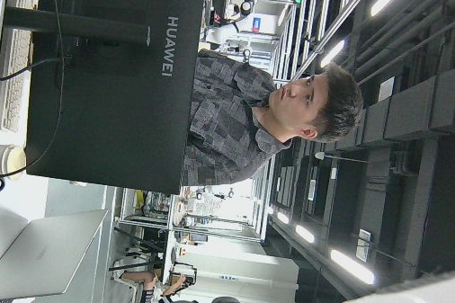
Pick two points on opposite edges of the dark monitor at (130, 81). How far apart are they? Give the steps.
Actual size ≈ 31.3 cm
Edge pixels: (32, 70), (191, 89)
Apparent size = √((191 - 32)² + (89 - 70)²) = 160 px
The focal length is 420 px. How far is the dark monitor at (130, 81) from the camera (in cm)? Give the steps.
Distance from the camera = focal length · actual size / apparent size = 420 · 31.3 / 160 = 82.2 cm
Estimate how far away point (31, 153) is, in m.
0.830
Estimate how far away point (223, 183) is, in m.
1.154
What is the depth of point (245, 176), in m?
1.163
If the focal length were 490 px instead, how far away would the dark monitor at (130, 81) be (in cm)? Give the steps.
Distance from the camera = focal length · actual size / apparent size = 490 · 31.3 / 160 = 95.9 cm
